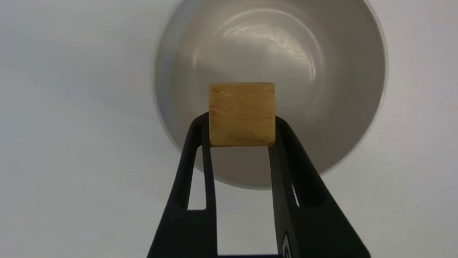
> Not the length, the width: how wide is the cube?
Approximately 27 millimetres.
